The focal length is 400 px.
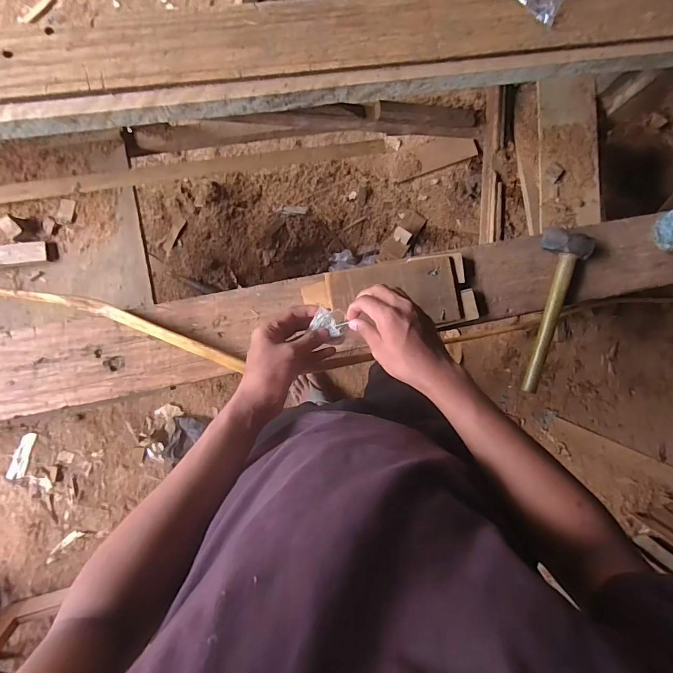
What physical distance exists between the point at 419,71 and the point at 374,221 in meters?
0.674

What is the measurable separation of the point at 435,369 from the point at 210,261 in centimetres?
112.5

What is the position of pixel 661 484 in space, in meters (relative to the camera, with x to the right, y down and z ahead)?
(1.235, 0.563, 1.401)

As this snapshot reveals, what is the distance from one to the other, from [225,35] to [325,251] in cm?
72.2

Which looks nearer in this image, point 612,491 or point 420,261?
point 420,261

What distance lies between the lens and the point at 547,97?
93.3 centimetres

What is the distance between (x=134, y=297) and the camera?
0.972 meters

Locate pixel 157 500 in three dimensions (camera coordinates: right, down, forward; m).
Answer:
(-0.169, 0.160, 0.412)

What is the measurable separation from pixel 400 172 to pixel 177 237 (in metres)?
0.776

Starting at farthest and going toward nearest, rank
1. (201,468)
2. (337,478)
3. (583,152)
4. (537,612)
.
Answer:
(583,152), (201,468), (337,478), (537,612)

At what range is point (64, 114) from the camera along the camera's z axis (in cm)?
74.2

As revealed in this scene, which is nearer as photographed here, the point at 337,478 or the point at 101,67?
the point at 337,478

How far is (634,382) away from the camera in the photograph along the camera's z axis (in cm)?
134.9

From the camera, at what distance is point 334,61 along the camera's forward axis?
72.0cm

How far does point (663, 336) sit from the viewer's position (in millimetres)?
1340

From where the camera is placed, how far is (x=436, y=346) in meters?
0.450

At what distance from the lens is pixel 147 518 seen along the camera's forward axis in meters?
0.400

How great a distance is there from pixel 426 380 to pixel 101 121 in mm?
730

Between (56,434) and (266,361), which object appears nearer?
(266,361)

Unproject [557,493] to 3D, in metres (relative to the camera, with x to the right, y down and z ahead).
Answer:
(0.213, 0.151, 0.366)

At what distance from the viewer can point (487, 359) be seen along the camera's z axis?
137.2 cm

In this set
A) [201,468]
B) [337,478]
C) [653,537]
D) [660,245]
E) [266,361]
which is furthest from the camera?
[653,537]

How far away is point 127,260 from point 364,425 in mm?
784
